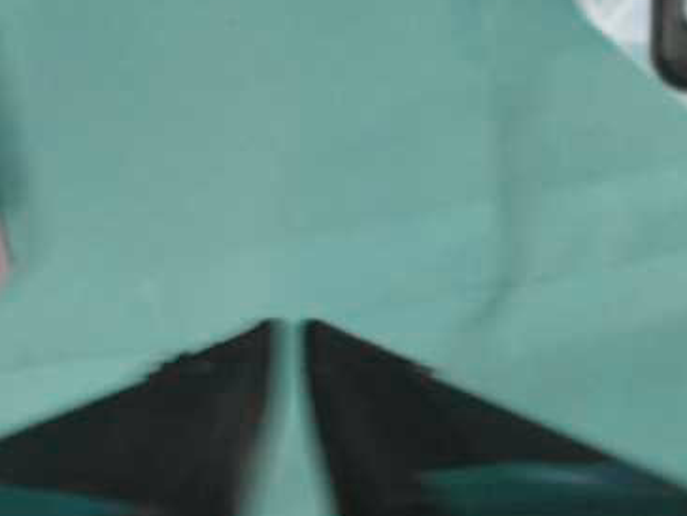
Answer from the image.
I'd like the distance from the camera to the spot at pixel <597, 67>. approx. 445 mm
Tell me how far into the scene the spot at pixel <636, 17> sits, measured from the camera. approx. 382 mm
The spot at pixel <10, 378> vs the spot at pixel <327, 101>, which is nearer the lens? the spot at pixel <10, 378>
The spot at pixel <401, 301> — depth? approx. 475 mm
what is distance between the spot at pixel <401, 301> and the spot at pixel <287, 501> approx. 105 mm
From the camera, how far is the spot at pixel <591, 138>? approx. 459 mm
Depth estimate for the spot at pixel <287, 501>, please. approx. 510 mm
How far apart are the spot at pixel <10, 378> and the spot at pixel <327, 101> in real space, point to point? approx. 303 mm
